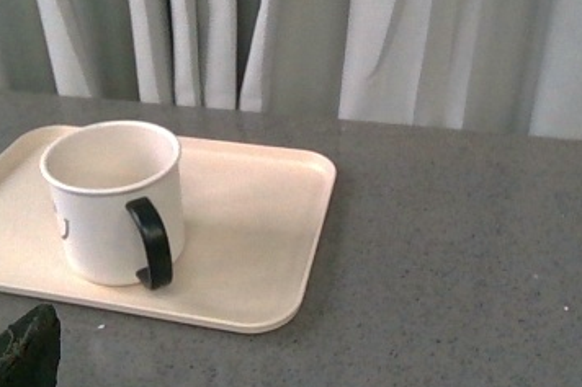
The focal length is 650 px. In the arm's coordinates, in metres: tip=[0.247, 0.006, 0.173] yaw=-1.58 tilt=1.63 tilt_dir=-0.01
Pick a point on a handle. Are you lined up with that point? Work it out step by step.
Handle: at (157, 271)
Going straight down, the gripper lands: below the image
Offset right in the image: about -0.090 m
Offset up in the image: about 0.271 m
Image right, in the arm's axes = (cos(yaw), sin(yaw)) = (cos(-1.58), sin(-1.58)) = (-0.009, -1.000)
Image up, in the arm's axes = (-sin(yaw), cos(yaw)) = (1.000, -0.009)
Move = offset right * image right + offset up * image up = -0.090 * (-0.009, -1.000) + 0.271 * (1.000, -0.009) = (0.272, 0.088) m
Goal = tip + move = (0.247, 0.006) + (0.272, 0.088) = (0.519, 0.094) m
Distance to move = sqrt(0.272^2 + 0.088^2) = 0.286 m
Lined up (within 0.02 m)? 0.286 >= 0.02, so no
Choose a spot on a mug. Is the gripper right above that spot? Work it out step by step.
Mug: at (110, 172)
Going straight down, the gripper lands: below the image
Offset right in the image: about -0.139 m
Offset up in the image: about 0.363 m
Image right, in the arm's axes = (cos(yaw), sin(yaw)) = (cos(-1.58), sin(-1.58)) = (-0.009, -1.000)
Image up, in the arm's axes = (-sin(yaw), cos(yaw)) = (1.000, -0.009)
Move = offset right * image right + offset up * image up = -0.139 * (-0.009, -1.000) + 0.363 * (1.000, -0.009) = (0.364, 0.136) m
Goal = tip + move = (0.247, 0.006) + (0.364, 0.136) = (0.611, 0.142) m
Distance to move = sqrt(0.364^2 + 0.136^2) = 0.389 m
Lined up (within 0.02 m)? 0.389 >= 0.02, so no
